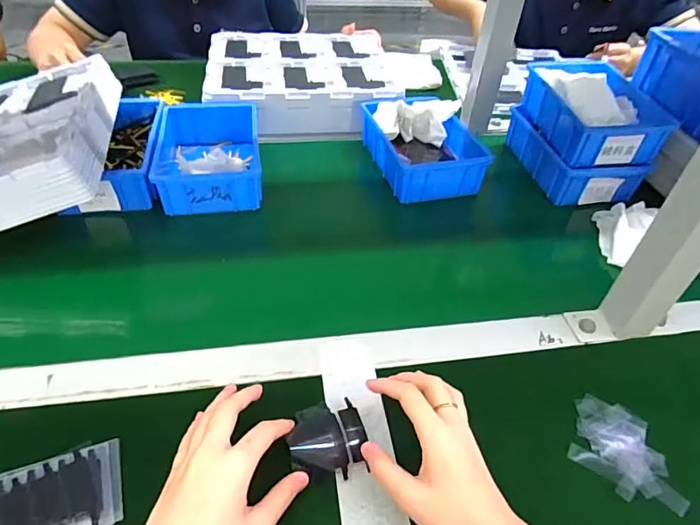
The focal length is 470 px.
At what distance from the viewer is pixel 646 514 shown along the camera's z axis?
0.365 metres

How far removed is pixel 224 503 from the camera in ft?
0.975

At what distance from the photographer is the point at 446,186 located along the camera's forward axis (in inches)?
25.38

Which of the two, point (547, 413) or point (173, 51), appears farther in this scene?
point (173, 51)

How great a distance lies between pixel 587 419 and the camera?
420 mm

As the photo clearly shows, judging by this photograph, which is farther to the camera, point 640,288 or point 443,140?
point 443,140

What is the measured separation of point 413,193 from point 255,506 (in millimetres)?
435

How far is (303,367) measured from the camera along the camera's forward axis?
0.440 metres

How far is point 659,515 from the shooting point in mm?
365

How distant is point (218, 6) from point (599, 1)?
0.874m

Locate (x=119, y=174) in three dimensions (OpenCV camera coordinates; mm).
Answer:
(-277, -106, 563)

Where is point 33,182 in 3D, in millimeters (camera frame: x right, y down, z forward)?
(-300, -76, 445)

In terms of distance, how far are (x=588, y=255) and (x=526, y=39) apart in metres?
0.763

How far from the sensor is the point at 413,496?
31.2 cm

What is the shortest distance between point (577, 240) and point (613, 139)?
0.477ft

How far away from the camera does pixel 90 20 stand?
0.965m

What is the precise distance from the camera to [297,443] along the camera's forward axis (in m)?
0.363

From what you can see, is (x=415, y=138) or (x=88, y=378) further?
(x=415, y=138)

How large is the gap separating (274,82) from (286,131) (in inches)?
3.57

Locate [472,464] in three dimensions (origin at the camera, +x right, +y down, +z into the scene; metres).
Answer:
(0.084, 0.139, 0.322)

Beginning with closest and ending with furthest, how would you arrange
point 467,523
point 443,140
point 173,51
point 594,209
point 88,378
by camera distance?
point 467,523, point 88,378, point 594,209, point 443,140, point 173,51

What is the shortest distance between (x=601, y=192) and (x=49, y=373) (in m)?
0.699

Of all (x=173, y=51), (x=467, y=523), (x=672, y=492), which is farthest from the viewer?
(x=173, y=51)
